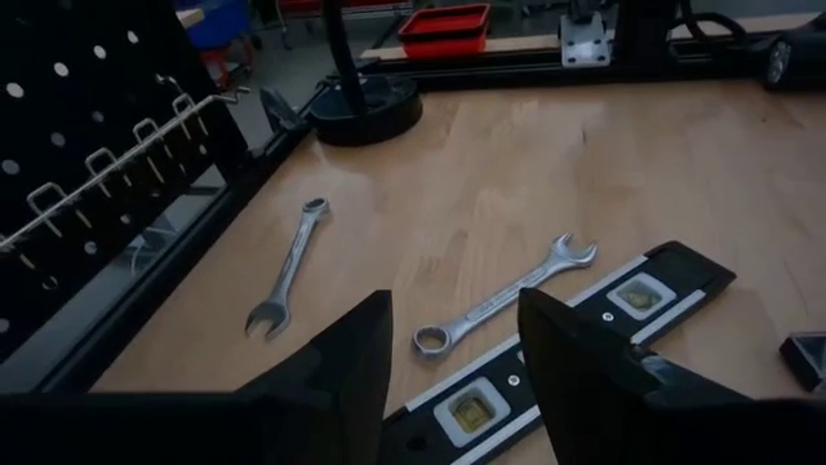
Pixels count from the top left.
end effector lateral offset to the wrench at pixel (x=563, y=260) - Right: 88 mm.
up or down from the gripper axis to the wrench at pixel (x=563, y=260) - Down.
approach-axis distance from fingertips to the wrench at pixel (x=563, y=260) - 162 mm.
